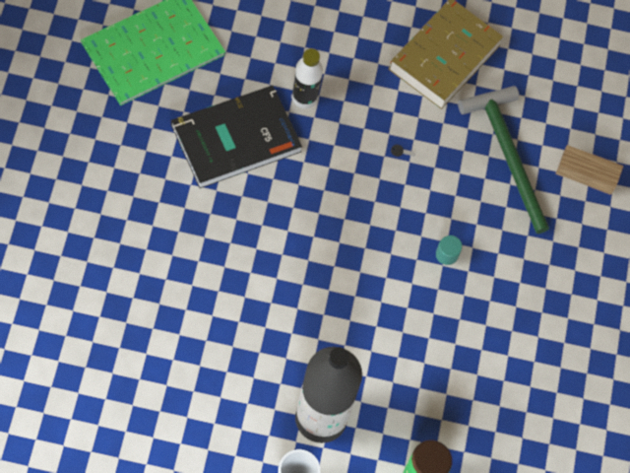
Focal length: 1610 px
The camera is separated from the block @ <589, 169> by two hundred ninety centimetres.
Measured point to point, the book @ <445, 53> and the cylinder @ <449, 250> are forty centimetres apart.
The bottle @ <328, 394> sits two hundred forty-seven centimetres from the camera.
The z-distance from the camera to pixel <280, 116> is two hundred ninety-one centimetres.
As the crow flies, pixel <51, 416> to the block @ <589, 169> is one hundred five centimetres.
